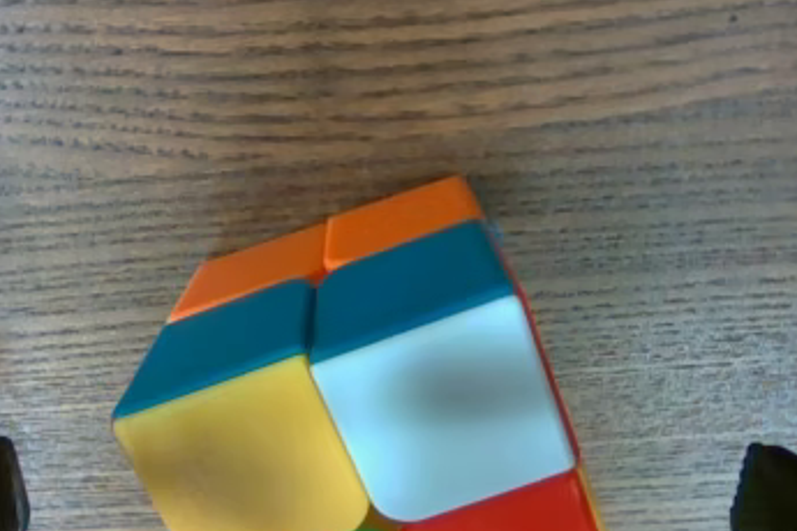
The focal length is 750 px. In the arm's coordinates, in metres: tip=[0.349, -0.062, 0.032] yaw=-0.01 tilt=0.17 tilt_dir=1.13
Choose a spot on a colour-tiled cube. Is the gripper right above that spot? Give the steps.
Colour-tiled cube: at (343, 432)
Where the gripper would land: (384, 477)
Offset right in the picture: about -0.005 m
Offset up in the picture: about 0.010 m
Picture right, in the arm's axes = (cos(yaw), sin(yaw)) = (cos(-0.01), sin(-0.01)) = (1.000, -0.010)
Picture up, in the arm's axes = (-sin(yaw), cos(yaw)) = (0.010, 1.000)
Move = offset right * picture right + offset up * picture up = -0.005 * (1.000, -0.010) + 0.010 * (0.010, 1.000) = (-0.005, 0.010) m
Target = tip + move = (0.349, -0.062) + (-0.005, 0.010) = (0.344, -0.052) m
Length of the move = sqrt((-0.005)^2 + 0.010^2) = 0.011 m
Lined up (within 0.02 m)? 0.011 < 0.02, so yes
